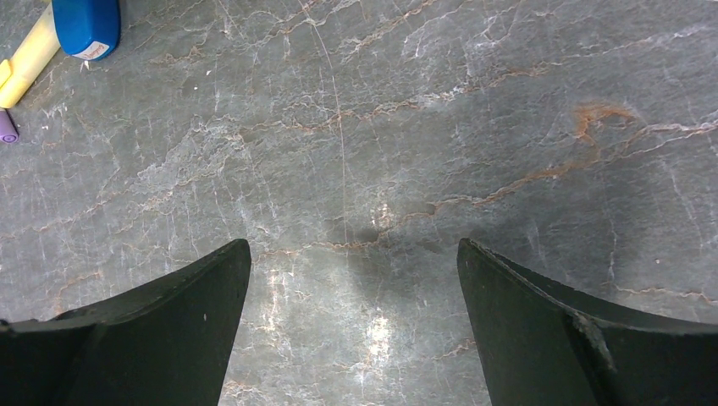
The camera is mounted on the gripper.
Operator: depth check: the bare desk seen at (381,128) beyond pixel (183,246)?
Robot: No
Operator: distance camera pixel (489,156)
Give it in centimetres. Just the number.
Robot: 14.9
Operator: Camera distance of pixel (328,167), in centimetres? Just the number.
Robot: 18.2
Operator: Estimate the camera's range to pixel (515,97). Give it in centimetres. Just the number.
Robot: 14.5
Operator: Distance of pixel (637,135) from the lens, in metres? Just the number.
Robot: 0.127
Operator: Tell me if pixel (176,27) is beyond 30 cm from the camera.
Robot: No
